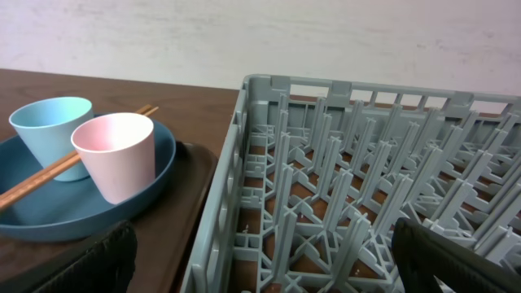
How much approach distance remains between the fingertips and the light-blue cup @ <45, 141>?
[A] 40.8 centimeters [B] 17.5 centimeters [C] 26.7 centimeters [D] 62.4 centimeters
[B]

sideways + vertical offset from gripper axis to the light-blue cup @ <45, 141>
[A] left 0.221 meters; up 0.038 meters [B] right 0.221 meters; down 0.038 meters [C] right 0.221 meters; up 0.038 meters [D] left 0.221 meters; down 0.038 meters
[D]

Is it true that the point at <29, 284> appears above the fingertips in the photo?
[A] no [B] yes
[A]

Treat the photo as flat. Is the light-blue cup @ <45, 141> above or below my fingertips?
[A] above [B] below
[A]

